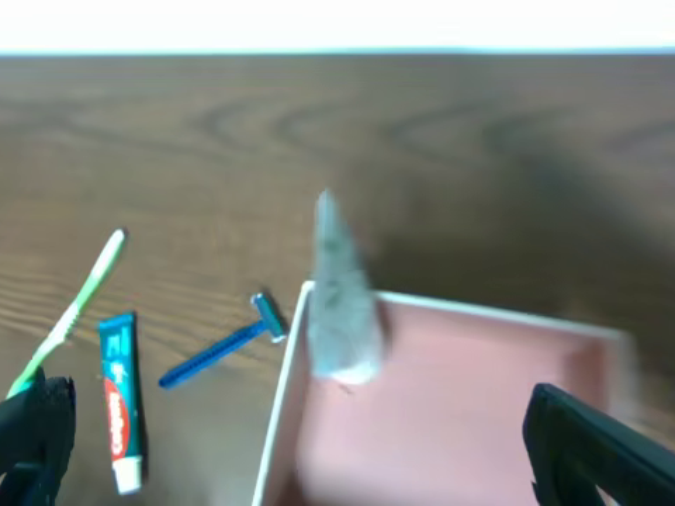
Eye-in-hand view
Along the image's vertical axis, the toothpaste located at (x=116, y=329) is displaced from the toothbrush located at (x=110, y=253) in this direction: down.
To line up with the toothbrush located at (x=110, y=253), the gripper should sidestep left.
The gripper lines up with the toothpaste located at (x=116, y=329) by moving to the left.
